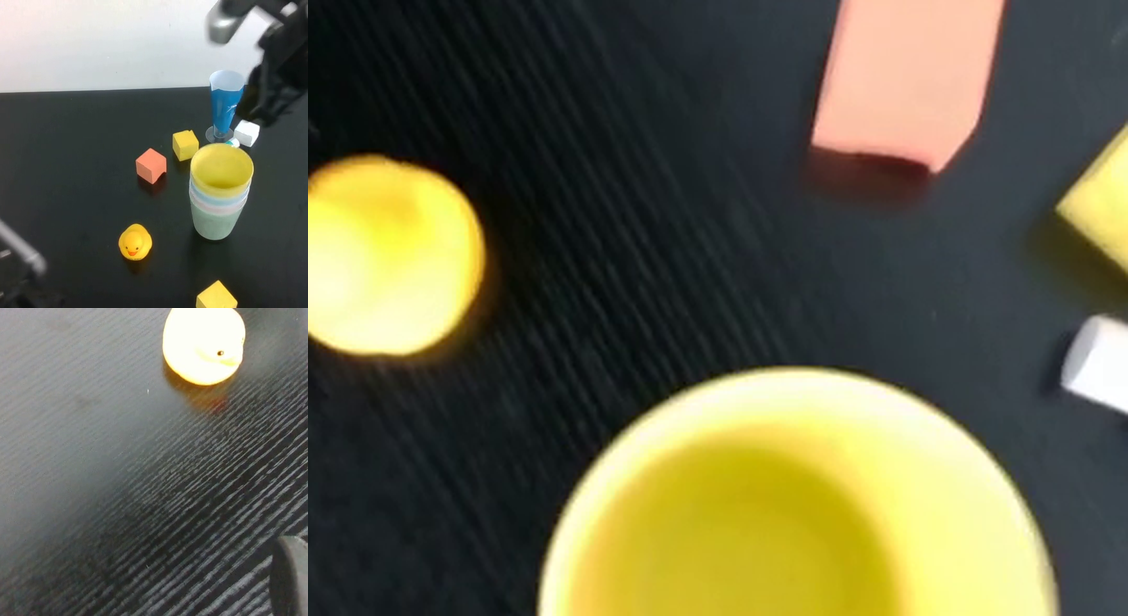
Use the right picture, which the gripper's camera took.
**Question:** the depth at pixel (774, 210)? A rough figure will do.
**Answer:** Its depth is about 336 mm.

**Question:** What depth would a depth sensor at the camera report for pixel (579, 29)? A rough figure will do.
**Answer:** That's 339 mm.

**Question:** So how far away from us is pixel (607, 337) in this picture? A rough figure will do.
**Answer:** About 327 mm.

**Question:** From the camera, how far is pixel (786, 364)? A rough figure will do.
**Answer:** 330 mm or so.

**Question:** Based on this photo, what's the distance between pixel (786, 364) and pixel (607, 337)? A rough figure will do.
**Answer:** The distance is about 47 mm.

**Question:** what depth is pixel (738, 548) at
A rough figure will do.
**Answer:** 301 mm or so.

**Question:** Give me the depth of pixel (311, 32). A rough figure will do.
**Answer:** Close to 334 mm.

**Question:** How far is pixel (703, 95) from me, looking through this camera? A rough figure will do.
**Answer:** I'd estimate 340 mm.

